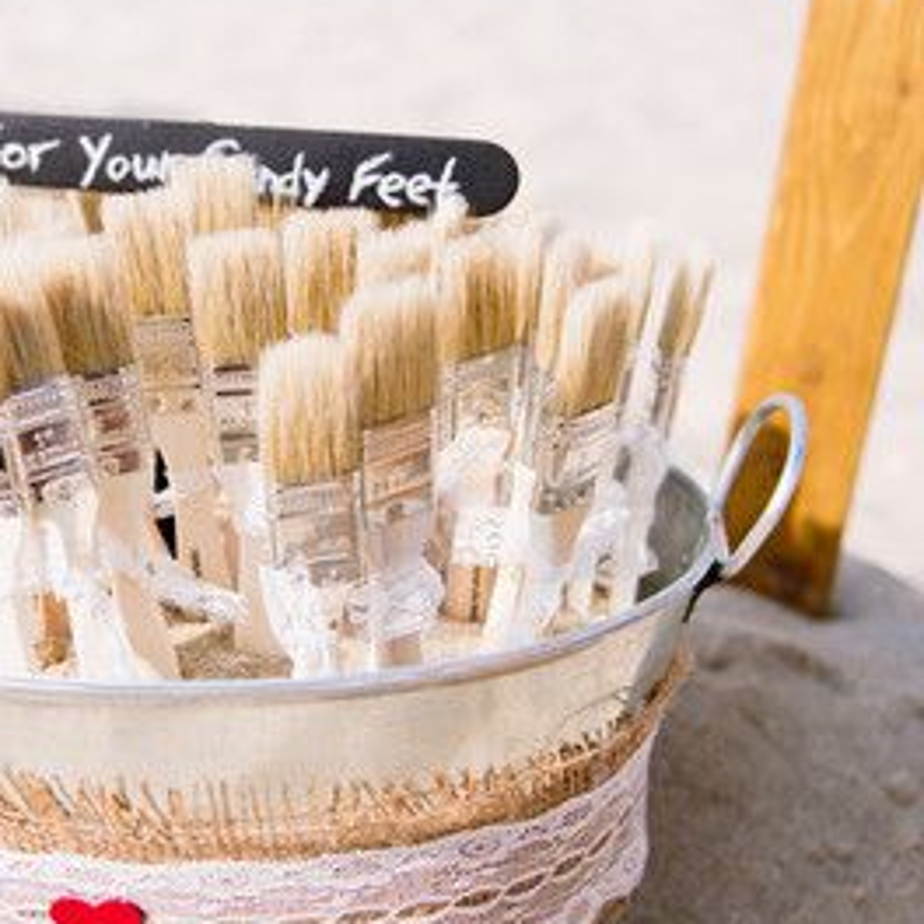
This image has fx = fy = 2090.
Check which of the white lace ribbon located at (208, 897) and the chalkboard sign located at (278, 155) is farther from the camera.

chalkboard sign

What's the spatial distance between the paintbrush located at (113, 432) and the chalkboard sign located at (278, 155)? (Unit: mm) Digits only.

174

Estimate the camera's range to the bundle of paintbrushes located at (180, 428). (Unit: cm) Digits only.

82.2

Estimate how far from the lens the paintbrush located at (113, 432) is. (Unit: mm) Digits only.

753

